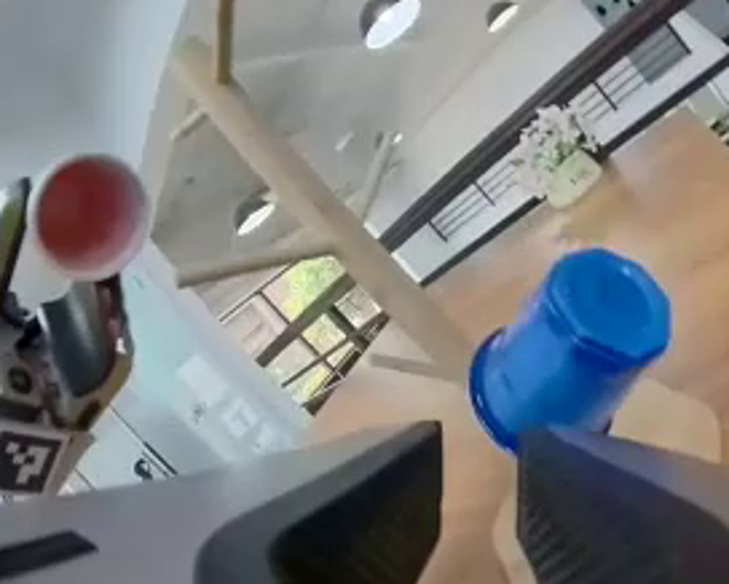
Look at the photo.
the surface at [202, 188] camera depth: 17.6 ft
the surface at [443, 81] camera distance: 19.1 ft
the surface at [700, 376] distance from lens: 0.7 ft
camera distance difference the surface at [290, 285] vs the surface at [183, 14]: 17.3 ft
front-most of the surface at [440, 245], the surface at [306, 127]: the surface at [306, 127]
the surface at [440, 245] to the surface at [700, 376] dist: 23.5 ft
Distance (the surface at [306, 127], the surface at [202, 188]): 6.4 ft
measured distance the surface at [183, 14] to the surface at [290, 285]: 17.7 ft
